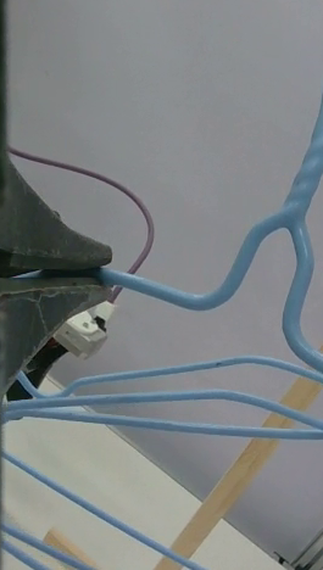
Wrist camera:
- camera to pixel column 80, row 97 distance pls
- about 91.4 cm
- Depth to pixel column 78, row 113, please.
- about 92.2 cm
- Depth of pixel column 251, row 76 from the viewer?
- about 80.6 cm
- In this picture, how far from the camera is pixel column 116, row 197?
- about 92.1 cm
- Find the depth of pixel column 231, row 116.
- about 82.7 cm
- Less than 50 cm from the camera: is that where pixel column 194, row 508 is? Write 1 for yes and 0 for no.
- 0
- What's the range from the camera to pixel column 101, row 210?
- about 93.4 cm
